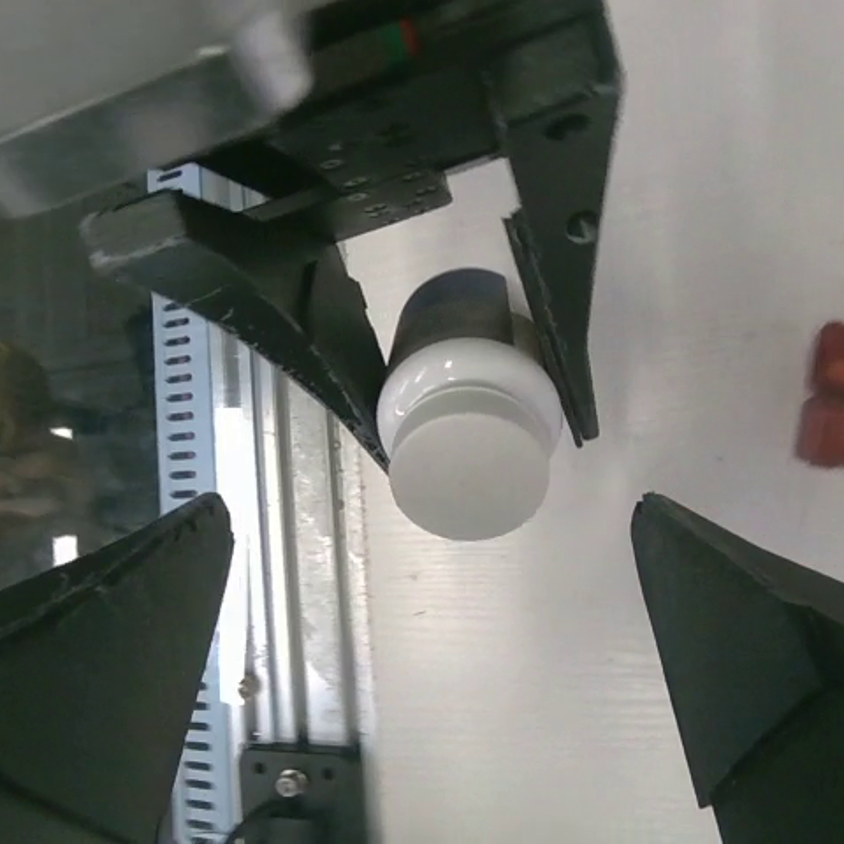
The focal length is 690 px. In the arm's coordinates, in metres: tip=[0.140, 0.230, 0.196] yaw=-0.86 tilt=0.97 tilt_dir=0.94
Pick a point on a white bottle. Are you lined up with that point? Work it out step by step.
White bottle: at (470, 414)
Where the gripper would land if it went straight down: (460, 503)
Gap right in the image ~ 0.006 m
Gap up in the image ~ 0.021 m
Image right, in the arm's axes = (cos(yaw), sin(yaw)) = (cos(-0.86), sin(-0.86)) = (0.652, -0.758)
Image up, in the arm's axes = (-sin(yaw), cos(yaw)) = (0.758, 0.652)
Move = gap right * image right + gap up * image up = 0.006 * (0.652, -0.758) + 0.021 * (0.758, 0.652) = (0.020, 0.009) m
Target = tip + move = (0.140, 0.230) + (0.020, 0.009) = (0.160, 0.239) m
Length of the move = sqrt(0.020**2 + 0.009**2) = 0.022 m
Lined up (within 0.02 m)? 0.022 >= 0.02, so no
